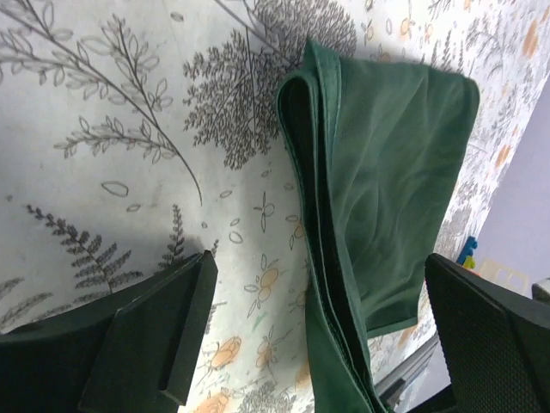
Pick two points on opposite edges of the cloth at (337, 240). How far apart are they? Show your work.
Real span: about 17.5 cm
Edge pixels: (307, 343), (389, 63)
Span in pixels = sqrt((389 - 307)^2 + (343 - 63)^2) = 292 px
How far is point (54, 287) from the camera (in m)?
0.107
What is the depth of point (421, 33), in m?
0.224
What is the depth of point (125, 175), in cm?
11.2
